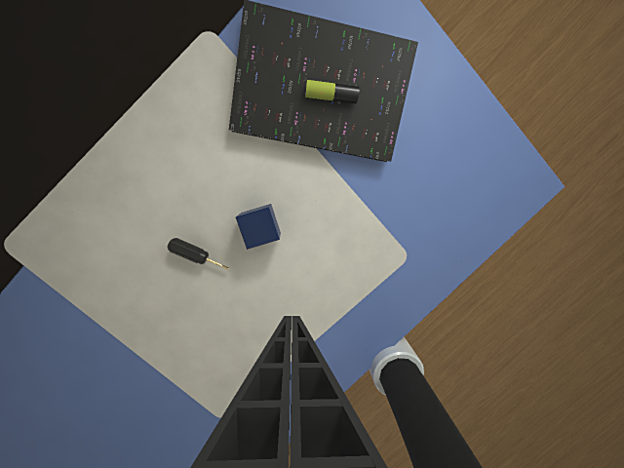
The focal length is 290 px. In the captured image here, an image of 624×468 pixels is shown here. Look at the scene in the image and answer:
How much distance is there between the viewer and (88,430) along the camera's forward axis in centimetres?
49.8

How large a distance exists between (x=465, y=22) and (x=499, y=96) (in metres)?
0.298

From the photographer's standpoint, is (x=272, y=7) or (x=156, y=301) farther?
(x=156, y=301)

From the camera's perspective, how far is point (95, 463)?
513 millimetres

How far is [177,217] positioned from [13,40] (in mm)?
438

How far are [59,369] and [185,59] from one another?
524 mm

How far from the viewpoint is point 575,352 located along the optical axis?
1395 mm

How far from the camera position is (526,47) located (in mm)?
1089

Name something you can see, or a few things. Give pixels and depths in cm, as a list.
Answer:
- battery (331, 92): 37.5 cm
- book (321, 57): 38.4 cm
- screwdriver (190, 252): 42.4 cm
- cube (258, 226): 39.6 cm

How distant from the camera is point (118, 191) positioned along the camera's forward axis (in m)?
0.419

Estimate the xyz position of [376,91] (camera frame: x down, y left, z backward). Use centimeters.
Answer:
(-19.8, -9.0, -39.8)

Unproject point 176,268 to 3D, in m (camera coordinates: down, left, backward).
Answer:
(0.054, 0.211, -0.449)

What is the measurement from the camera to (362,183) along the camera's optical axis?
0.443 meters

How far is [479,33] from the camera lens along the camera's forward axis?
1067mm

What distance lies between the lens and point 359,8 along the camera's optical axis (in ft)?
1.290

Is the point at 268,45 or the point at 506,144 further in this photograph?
the point at 506,144

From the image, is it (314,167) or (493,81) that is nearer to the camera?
(314,167)

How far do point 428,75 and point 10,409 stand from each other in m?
0.855
